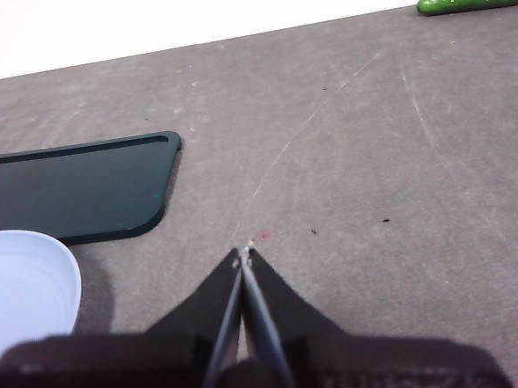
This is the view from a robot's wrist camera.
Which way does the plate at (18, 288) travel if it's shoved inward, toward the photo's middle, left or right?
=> Right.
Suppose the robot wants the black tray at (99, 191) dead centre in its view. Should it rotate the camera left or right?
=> Left.
